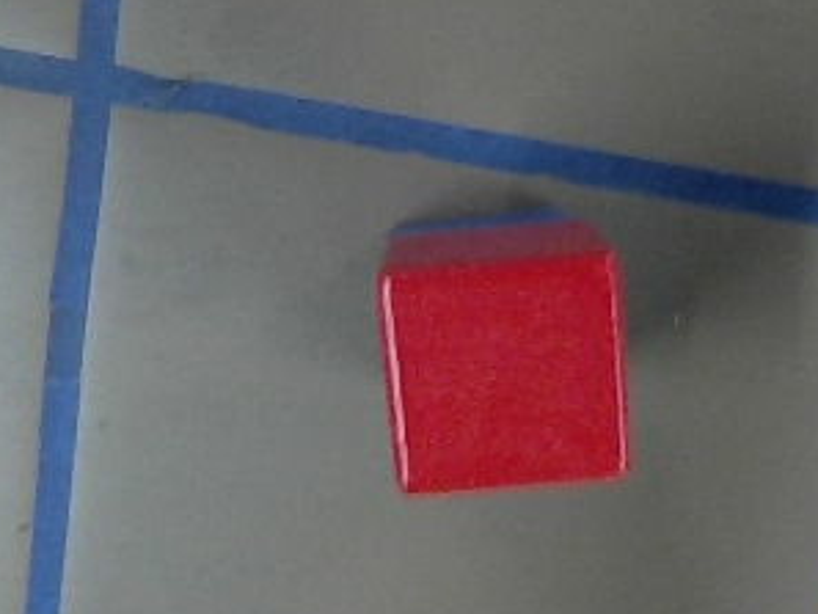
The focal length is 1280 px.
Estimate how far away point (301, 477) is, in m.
0.367
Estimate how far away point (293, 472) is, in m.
0.367
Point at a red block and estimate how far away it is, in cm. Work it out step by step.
Position in the image: (497, 309)
Edge pixels: (386, 362), (622, 343)
Size in pixels = √((622 - 386)² + (362 - 343)²) = 237 px
Physical size ≈ 5.0 cm
Depth = focal length · physical size / size in pixels = 1280 · 5.0 / 237 = 27.0 cm
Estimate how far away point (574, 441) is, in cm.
27.7
